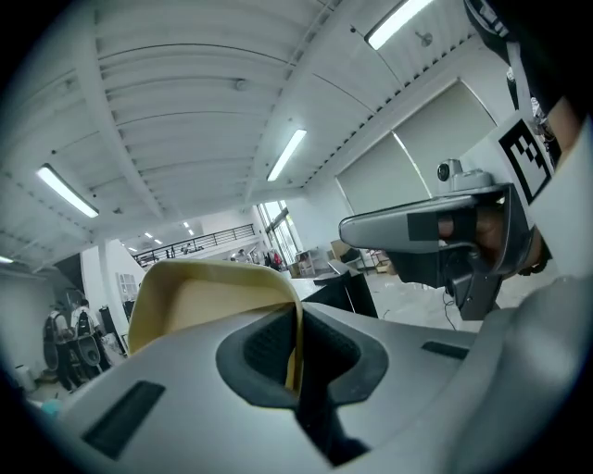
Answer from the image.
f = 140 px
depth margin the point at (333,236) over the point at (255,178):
5 ft
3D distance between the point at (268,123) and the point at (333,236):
11 ft
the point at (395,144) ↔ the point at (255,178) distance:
10 ft
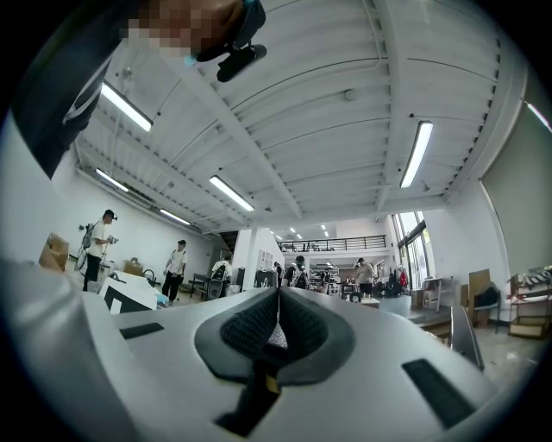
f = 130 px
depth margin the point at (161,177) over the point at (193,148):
2 ft
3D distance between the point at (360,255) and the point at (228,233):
18 ft
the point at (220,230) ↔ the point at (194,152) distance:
10 ft
